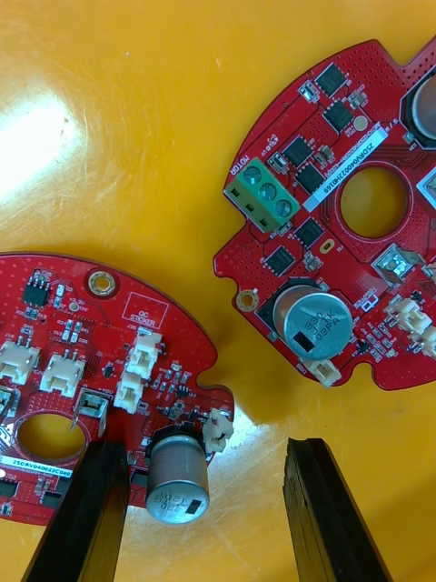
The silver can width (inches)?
0.6 in
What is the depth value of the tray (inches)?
3.8 in
